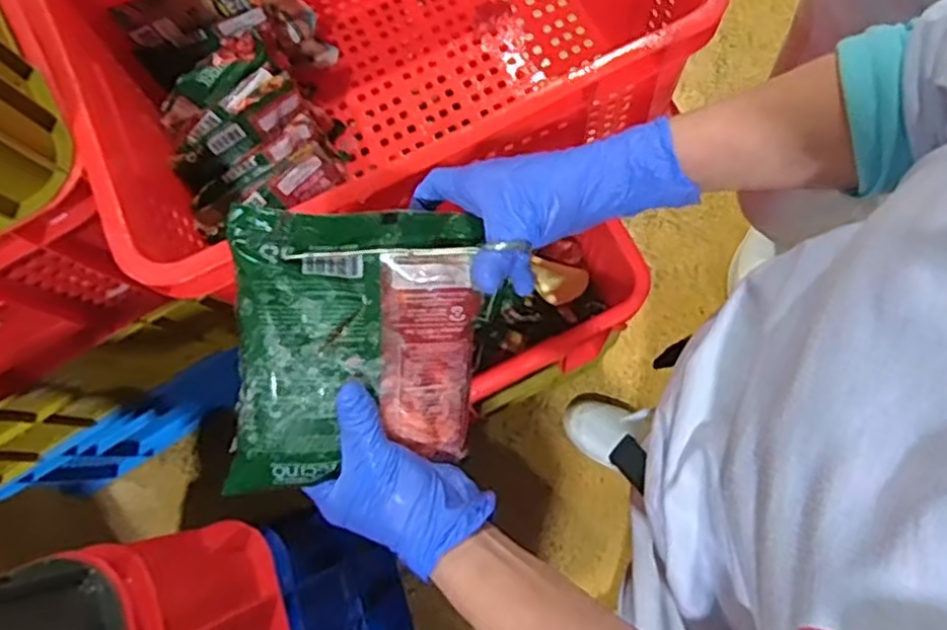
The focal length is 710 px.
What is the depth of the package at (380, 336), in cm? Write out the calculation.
Opposite edges: (304, 213), (304, 487)
Actual size ≈ 15.4 cm
Size in the image = 487 − 213 = 274 px
Distance = focal length × actual size / size in the image = 710 × 15.4 / 274 = 39.9 cm
